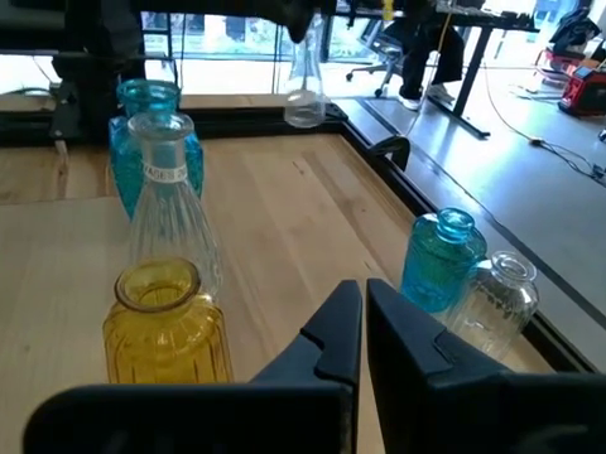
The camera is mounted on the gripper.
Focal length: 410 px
Tell me how far into the scene point (580, 215) sits, measured from the camera.
238.4 cm.
So which is further, point (335, 225) or point (101, 367)?
Point (335, 225).
camera to point (184, 377) distance pls
19.2 cm.
am i right that point (143, 95) is further from camera than point (49, 386)
True or false?
True.
At what distance from the camera does point (544, 47) appear?
462.9 cm.
